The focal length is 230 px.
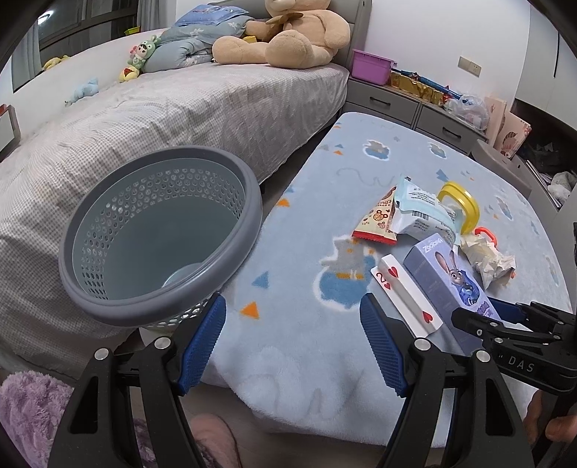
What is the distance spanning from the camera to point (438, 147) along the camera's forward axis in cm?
48.6

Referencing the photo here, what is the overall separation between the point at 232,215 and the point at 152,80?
834 millimetres

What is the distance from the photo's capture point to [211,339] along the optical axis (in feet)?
0.295

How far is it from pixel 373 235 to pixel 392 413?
0.171 metres

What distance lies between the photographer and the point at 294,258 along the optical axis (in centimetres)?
21.4

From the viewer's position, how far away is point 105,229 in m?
0.264

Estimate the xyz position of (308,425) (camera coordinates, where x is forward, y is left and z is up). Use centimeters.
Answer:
(11.7, -1.3, -13.4)

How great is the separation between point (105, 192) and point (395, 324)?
1.224ft

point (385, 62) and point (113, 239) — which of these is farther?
point (385, 62)

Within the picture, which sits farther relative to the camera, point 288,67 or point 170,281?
point 288,67

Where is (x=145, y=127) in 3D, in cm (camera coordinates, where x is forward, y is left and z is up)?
(33.5, 27.0, 20.6)

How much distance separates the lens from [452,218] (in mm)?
229

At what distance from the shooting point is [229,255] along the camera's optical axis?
0.600ft

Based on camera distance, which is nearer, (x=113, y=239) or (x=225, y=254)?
(x=225, y=254)

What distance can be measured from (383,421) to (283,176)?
101.8 cm

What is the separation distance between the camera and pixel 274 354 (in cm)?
15.3

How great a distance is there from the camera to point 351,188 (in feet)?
0.979

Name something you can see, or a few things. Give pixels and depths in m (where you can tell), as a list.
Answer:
- grey perforated bin (158, 229): 0.358 m
- bed (162, 114): 0.359 m
- box (450, 277): 0.173 m
- purple fuzzy fabric (29, 410)
- teddy bear (292, 33)
